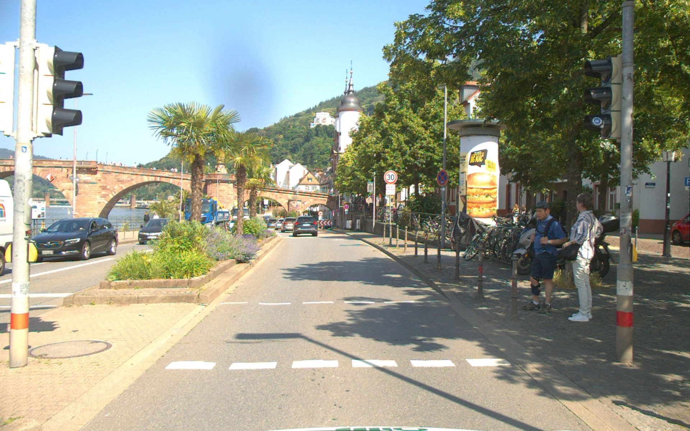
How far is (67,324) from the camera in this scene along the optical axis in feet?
26.2

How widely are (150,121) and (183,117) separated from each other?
0.98 meters

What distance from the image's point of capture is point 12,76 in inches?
227

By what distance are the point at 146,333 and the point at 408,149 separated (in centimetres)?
2607

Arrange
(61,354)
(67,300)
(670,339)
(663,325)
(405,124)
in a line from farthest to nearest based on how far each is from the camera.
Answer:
(405,124), (67,300), (663,325), (670,339), (61,354)

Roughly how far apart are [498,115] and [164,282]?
7.30 m

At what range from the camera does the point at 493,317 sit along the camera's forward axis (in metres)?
8.54

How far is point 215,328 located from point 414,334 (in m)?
2.59

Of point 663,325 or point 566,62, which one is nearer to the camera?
point 663,325

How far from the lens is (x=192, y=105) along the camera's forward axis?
15.2 m

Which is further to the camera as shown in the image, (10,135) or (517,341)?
(517,341)

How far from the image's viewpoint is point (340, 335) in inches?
283

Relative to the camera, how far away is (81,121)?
19.2 ft

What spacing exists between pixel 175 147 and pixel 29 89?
32.4 ft

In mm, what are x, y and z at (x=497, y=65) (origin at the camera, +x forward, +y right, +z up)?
(10367, 2616, 2501)

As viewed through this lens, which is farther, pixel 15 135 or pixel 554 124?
pixel 554 124

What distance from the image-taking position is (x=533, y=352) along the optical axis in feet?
21.1

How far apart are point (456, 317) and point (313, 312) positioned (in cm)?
215

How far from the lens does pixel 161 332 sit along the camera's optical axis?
24.4 ft

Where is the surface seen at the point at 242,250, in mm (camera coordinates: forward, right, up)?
(15930, -2985, -1005)

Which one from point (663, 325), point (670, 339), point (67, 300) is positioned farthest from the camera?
point (67, 300)

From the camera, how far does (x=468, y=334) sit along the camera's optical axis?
7.30 m

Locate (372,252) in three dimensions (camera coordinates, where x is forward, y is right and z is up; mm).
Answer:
(21936, 808, -1466)
